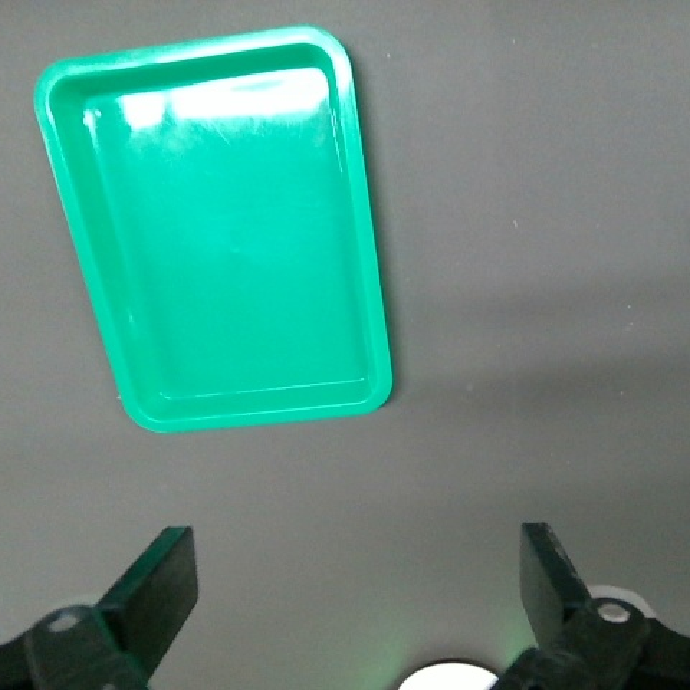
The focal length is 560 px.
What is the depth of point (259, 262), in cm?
51.7
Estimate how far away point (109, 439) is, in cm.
58.4
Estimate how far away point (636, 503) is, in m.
0.578
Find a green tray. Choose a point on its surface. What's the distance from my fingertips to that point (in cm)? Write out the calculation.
Where the fingertips would meet: at (360, 561), depth ≈ 16.4 cm
Green tray: at (207, 157), depth ≈ 49.0 cm
Ahead = object depth − fingertip depth = 49.0 − 16.4 = 32.6 cm
Right of the fingertips ≈ -15.6 cm
Down from the fingertips ≈ -23.4 cm
Straight-line distance = √(ahead² + right² + down²) = √(32.6² + (-15.6)² + (-23.4)²) = 43.1 cm
